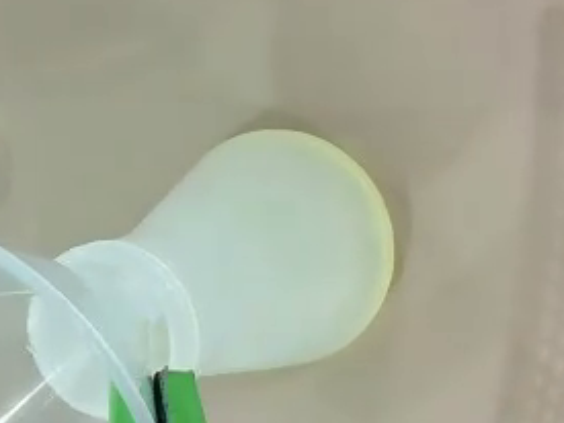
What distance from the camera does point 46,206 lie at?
37.8 centimetres

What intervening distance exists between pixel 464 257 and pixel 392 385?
0.221ft

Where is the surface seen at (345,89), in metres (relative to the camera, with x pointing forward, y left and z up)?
(0.327, -0.029, 0.054)

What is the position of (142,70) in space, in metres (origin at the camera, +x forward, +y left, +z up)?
(0.354, 0.067, 0.069)

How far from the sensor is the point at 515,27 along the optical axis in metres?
0.303

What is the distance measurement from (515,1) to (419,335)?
0.152 metres

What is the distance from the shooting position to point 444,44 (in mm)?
313

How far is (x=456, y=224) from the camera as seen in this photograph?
32.0 centimetres

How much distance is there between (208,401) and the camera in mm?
363

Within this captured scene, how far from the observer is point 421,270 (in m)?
0.327

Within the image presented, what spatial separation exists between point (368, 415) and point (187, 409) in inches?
9.02

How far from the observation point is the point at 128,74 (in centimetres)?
35.6

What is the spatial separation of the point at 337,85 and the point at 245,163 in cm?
5.6

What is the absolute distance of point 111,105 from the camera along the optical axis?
360 millimetres

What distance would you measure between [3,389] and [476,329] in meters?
0.216

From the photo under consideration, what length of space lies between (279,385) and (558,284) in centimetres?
13.9

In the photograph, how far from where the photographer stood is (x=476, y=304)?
32.1 centimetres

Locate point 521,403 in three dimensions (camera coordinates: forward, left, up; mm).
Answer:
(319, -111, -85)
